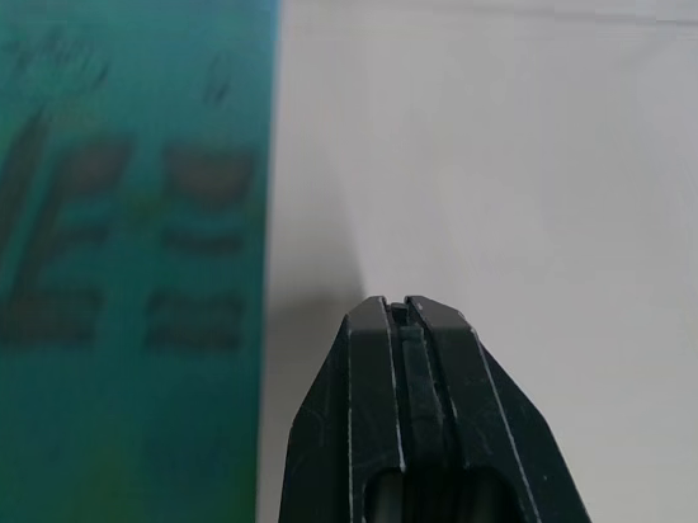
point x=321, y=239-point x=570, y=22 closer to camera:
Point x=321, y=239
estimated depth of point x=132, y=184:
9.2 centimetres
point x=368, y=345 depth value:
7.0 centimetres
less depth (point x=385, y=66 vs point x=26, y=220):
Point x=26, y=220
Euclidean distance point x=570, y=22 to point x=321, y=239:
13.8 centimetres
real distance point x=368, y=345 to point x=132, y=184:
5.5 centimetres
